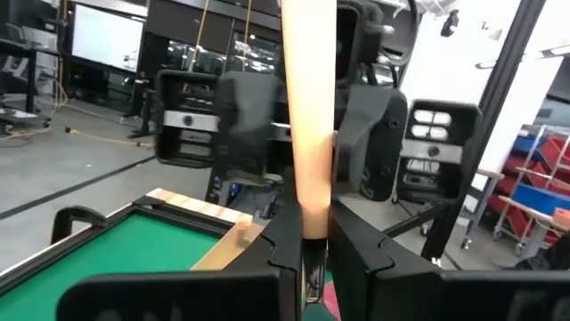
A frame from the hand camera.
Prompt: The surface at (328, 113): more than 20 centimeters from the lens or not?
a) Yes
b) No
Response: b) No

